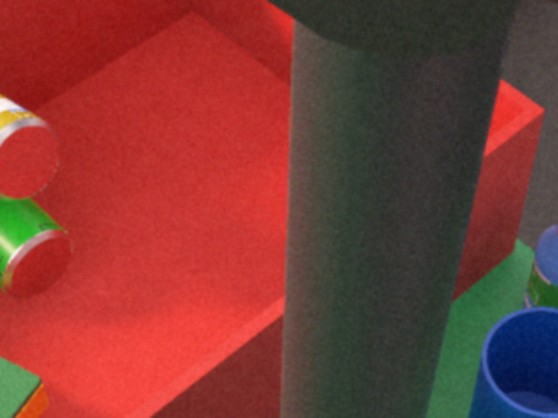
The direct distance between the surface at (523,108) and the surface at (140,55) works out to 410 millimeters.
Measured from the camera, the surface at (523,108) is 950 millimeters away.
When the surface at (420,142) and the surface at (121,251) are compared by distance to the camera, the closer is the surface at (420,142).
The surface at (297,166) sits 466 millimeters from the camera.
